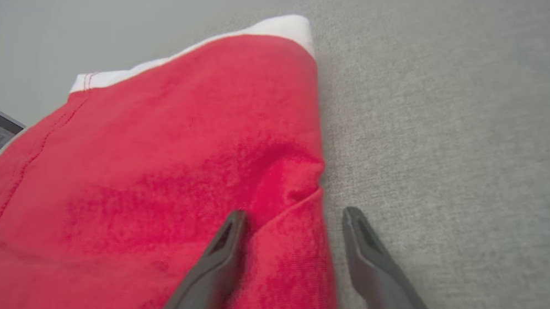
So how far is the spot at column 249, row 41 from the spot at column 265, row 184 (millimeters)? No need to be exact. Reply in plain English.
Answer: 63 mm or so.
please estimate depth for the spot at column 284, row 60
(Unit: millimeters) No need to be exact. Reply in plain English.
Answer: Roughly 118 mm from the viewpoint.
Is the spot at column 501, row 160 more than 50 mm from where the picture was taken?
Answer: Yes.
